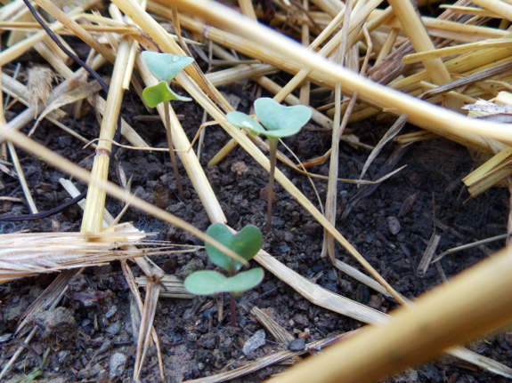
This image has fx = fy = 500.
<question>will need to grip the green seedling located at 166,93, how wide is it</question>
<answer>That'd be about 1.1 cm.</answer>
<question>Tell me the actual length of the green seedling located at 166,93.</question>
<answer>It measures roughly 3.3 cm.</answer>
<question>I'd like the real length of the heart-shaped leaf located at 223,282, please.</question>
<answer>Somewhere around 1.4 cm.</answer>
